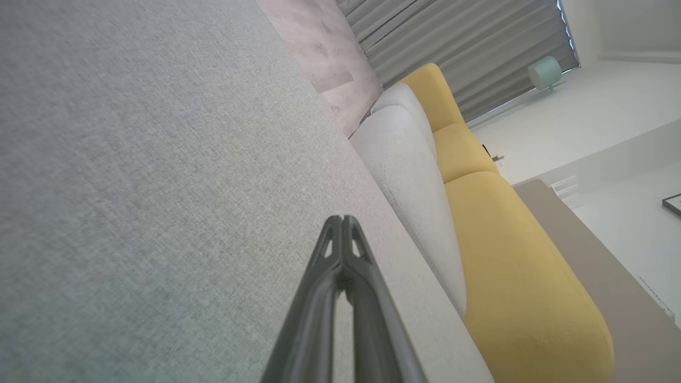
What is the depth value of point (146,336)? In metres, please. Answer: about 0.10 metres
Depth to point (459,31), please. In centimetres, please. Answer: about 293 centimetres
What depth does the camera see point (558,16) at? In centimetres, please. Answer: about 267 centimetres
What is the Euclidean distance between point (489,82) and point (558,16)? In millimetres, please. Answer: about 898 millimetres
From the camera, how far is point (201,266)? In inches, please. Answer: about 5 inches
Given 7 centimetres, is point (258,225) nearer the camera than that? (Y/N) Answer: N
